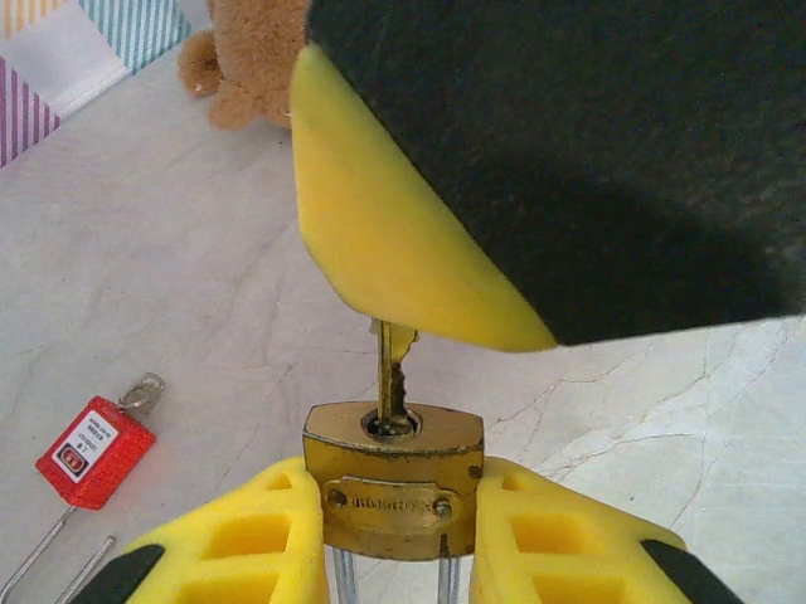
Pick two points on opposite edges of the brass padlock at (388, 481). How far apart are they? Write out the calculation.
Physical size ≈ 2.7 cm
Opposite edges: (314, 477), (476, 486)
Size in the image = √((476 − 314)² + (486 − 477)²) = 162 px
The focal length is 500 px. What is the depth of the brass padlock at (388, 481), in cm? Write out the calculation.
Distance = focal length × physical size / size in the image = 500 × 2.7 / 162 = 8.3 cm
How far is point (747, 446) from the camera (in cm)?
20.2
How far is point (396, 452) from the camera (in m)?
0.078
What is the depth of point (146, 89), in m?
0.500
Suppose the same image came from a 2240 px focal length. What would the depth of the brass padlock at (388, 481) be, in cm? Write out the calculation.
Distance = focal length × physical size / size in the image = 2240 × 2.7 / 162 = 37.3 cm
